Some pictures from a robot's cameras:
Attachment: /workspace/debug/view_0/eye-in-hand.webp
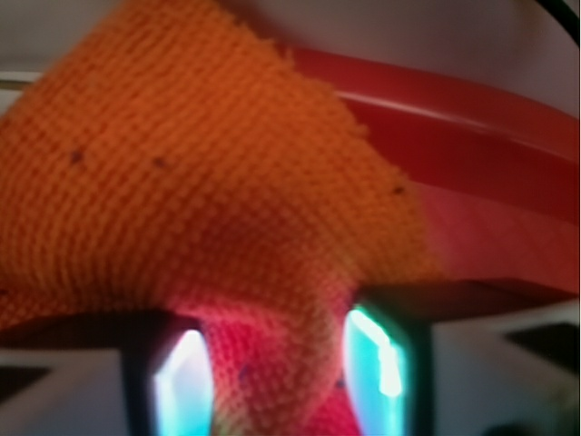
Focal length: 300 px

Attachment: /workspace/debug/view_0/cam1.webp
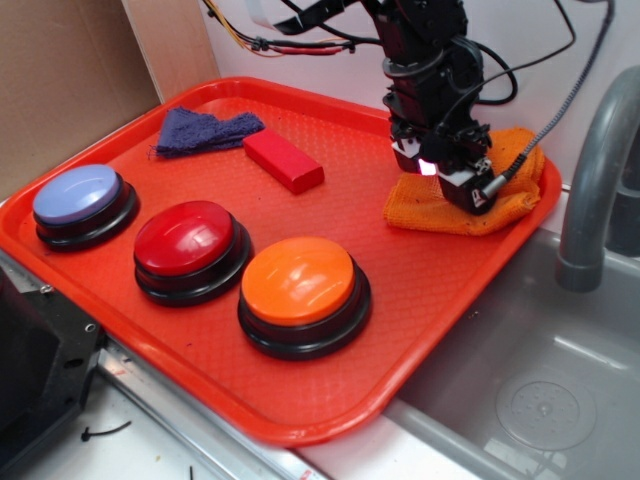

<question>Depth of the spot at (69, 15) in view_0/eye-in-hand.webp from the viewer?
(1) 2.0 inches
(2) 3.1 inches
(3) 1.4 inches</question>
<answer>2</answer>
